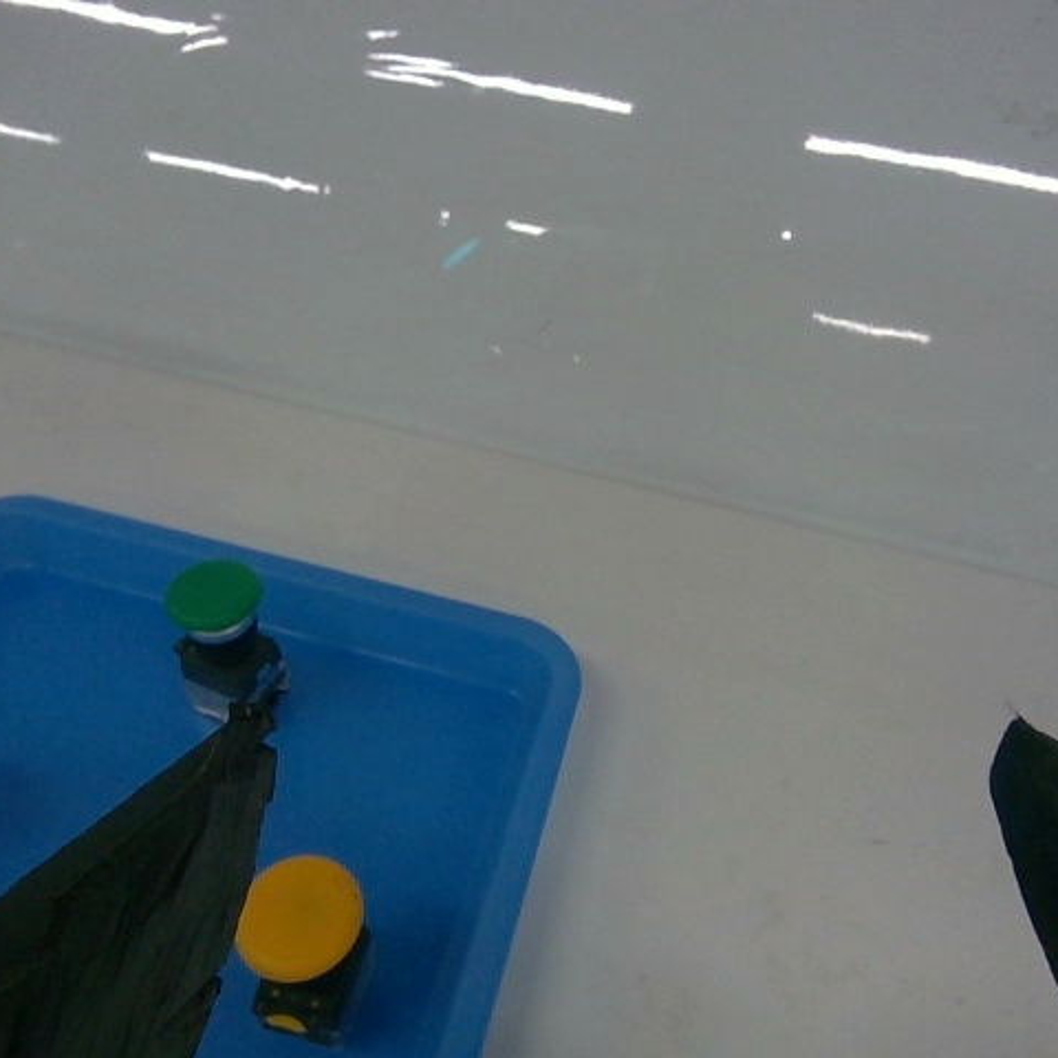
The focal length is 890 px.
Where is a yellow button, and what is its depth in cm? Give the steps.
Location: (298, 918)
Edges: (299, 856), (299, 979)
Size in pixels = 979 - 856 = 123 px
True size ~ 3.6 cm
Depth = focal length * true size / size in pixels = 890 * 3.6 / 123 = 26.0 cm
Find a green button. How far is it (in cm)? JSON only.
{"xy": [212, 598], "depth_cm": 34.8}
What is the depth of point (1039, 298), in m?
0.493
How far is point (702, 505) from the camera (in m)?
0.541
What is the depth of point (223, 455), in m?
0.537
